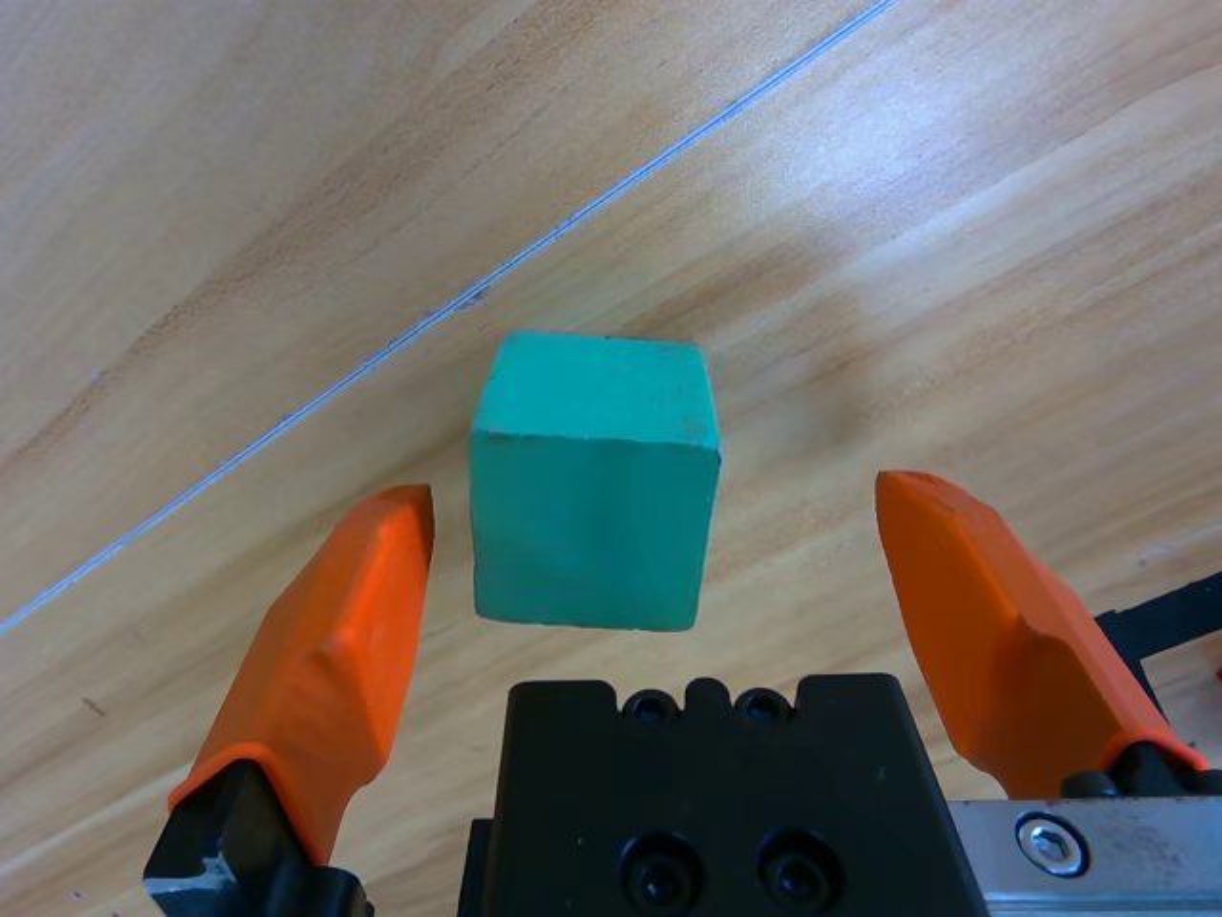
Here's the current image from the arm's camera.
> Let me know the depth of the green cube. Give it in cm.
11.9 cm
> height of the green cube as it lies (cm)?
4.1 cm
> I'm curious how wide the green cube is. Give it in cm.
3.9 cm
